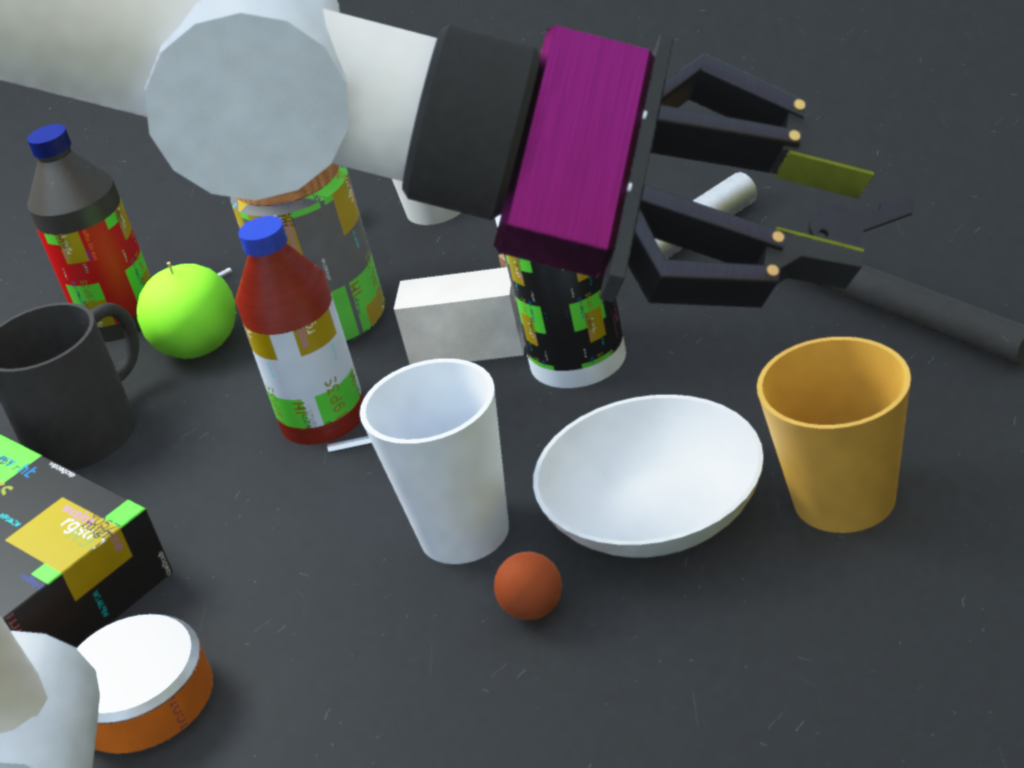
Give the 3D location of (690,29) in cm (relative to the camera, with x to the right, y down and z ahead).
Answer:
(17.3, -34.4, 156.4)

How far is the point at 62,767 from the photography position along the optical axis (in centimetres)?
71.4

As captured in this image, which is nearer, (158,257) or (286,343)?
(286,343)

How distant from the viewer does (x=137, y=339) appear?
1.220 m

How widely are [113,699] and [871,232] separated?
65.0cm

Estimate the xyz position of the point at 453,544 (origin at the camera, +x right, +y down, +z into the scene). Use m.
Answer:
(-0.036, 0.099, 0.993)

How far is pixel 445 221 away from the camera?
135.5cm

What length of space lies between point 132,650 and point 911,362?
53.5 centimetres

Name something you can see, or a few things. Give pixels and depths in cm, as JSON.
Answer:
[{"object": "cup", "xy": [839, 457], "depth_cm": 91.4}, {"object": "ball", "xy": [527, 585], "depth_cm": 92.8}]

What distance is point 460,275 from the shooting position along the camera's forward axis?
1178 millimetres

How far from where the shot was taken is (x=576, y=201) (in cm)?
61.7

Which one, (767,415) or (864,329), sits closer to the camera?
(767,415)

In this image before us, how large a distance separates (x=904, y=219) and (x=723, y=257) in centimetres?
62.2

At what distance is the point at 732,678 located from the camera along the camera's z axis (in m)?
0.885

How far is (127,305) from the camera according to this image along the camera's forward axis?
50.85 inches

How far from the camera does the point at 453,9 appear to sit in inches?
67.66

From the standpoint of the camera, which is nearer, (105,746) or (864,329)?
(105,746)

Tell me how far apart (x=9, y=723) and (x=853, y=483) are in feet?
1.578
